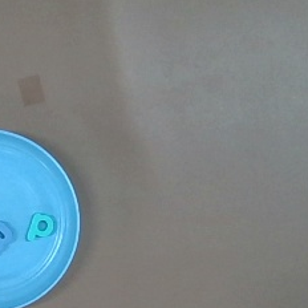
range to pixel (3, 255) ... 21 in
pixel (144, 287) depth ... 22 in
viewer distance to pixel (218, 15) ... 23 in
d(pixel (144, 287), pixel (230, 199)) ... 5 in
dist pixel (218, 15) to pixel (3, 255) ... 14 in
